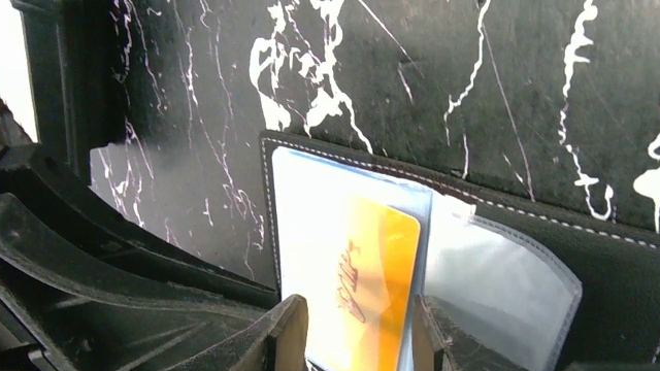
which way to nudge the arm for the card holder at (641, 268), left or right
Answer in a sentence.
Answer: The card holder at (641, 268) lies to the gripper's right.
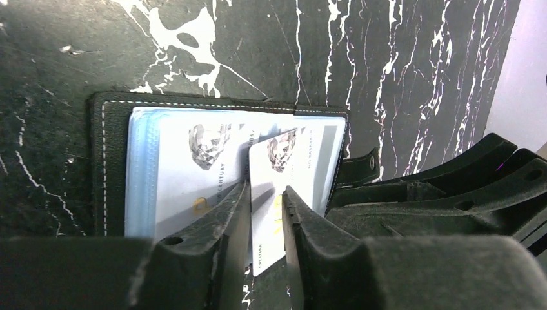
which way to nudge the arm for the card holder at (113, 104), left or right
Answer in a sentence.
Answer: The card holder at (113, 104) lies to the gripper's left.
